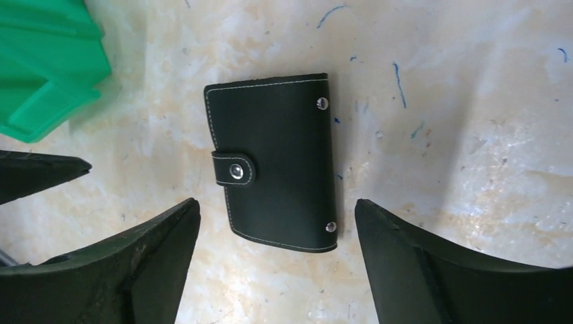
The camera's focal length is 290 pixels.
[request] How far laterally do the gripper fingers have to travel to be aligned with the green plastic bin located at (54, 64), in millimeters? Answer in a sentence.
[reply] The arm's lateral step to align the jaws with the green plastic bin located at (54, 64) is 159 millimeters to the left.
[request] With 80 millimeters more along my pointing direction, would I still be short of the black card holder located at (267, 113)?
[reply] No
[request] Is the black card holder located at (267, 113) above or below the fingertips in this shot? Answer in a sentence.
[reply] In the shot, the black card holder located at (267, 113) is above the fingertips.
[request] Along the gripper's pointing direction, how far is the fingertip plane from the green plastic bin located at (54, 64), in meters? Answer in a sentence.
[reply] Ignoring sideways offset, the green plastic bin located at (54, 64) is ahead of the fingertips along the approach axis by 0.104 meters.
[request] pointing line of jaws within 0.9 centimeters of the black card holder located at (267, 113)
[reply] No
